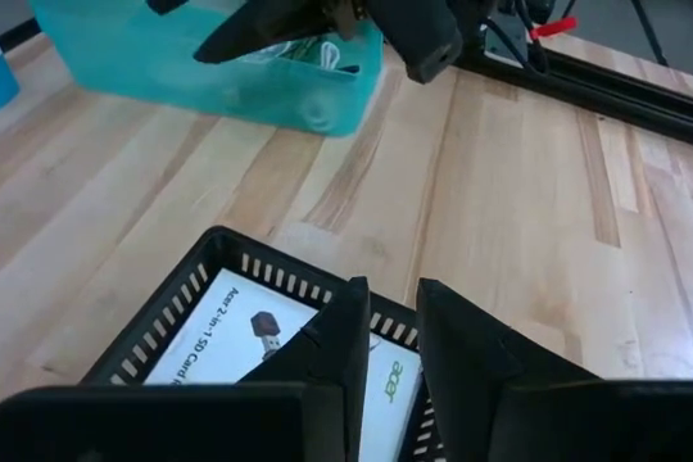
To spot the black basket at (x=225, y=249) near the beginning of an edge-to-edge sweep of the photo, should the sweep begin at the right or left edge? Left
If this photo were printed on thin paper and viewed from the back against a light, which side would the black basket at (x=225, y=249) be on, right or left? Right
